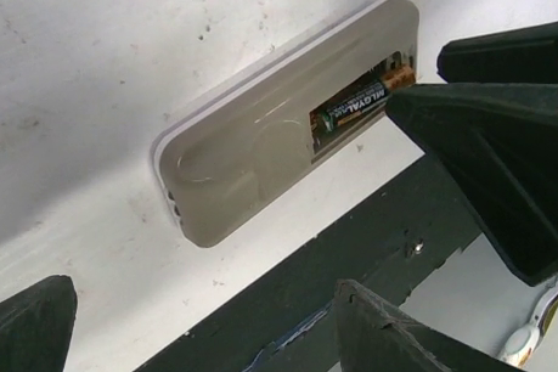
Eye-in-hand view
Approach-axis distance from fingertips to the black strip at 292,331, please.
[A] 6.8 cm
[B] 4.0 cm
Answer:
[A]
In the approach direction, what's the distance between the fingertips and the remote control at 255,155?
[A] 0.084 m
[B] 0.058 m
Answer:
[B]
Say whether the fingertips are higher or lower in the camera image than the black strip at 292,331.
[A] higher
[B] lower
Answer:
[A]
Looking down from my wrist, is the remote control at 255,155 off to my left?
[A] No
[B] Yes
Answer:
[A]
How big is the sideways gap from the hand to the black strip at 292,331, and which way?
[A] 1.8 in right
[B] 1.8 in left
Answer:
[A]
